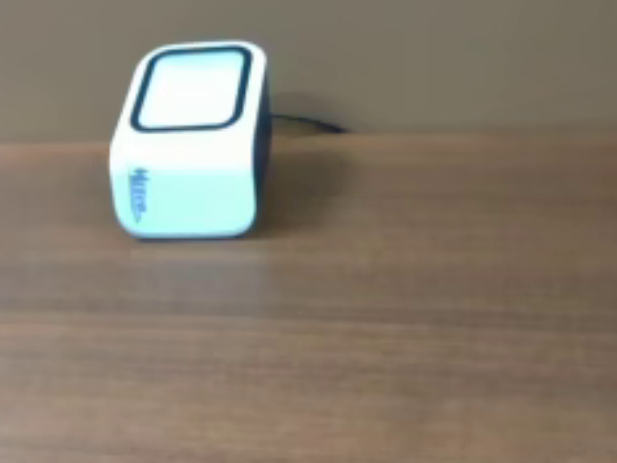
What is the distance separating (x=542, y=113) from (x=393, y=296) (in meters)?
0.23

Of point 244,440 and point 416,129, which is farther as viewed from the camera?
point 416,129

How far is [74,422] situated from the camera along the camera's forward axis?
0.39 metres

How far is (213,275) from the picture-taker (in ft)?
1.60

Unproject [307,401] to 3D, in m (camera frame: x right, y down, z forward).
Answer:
(-0.001, 0.076, 0.390)

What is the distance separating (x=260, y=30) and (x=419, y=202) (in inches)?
7.11

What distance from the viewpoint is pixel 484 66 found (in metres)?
0.60

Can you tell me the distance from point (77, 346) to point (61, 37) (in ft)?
0.97

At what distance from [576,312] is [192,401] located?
19.3 cm

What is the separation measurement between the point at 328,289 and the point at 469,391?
10.9 cm

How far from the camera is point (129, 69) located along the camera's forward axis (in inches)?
25.30

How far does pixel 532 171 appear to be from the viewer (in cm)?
56.1

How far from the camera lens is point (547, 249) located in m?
0.48

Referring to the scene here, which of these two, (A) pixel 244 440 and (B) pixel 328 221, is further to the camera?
(B) pixel 328 221

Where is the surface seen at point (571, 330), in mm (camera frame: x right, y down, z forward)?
(126, 47, 416)

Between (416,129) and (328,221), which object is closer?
(328,221)

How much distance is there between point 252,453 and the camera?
0.36 metres

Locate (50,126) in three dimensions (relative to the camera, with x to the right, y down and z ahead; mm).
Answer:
(-209, -85, 680)

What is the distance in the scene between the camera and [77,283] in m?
0.49

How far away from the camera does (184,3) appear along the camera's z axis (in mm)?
609

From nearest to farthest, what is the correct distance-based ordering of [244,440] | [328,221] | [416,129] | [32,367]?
[244,440] < [32,367] < [328,221] < [416,129]

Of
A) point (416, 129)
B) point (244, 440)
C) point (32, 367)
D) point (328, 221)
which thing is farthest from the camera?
point (416, 129)

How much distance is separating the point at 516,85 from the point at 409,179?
0.11m
